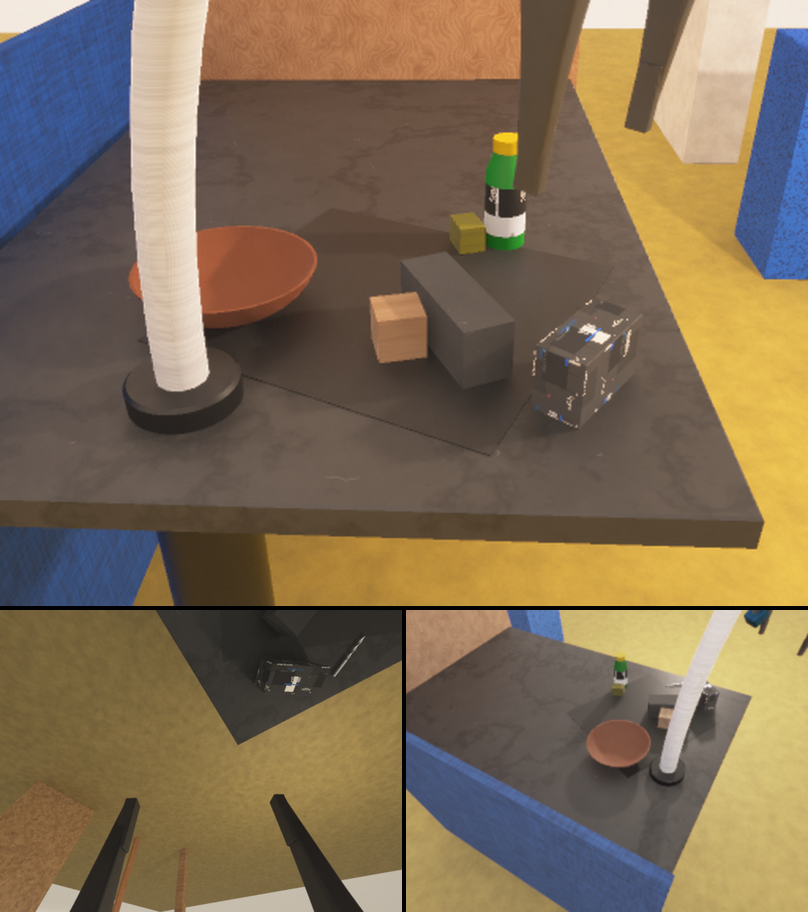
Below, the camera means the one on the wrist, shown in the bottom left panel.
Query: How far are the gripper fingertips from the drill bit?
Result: 35.7 centimeters
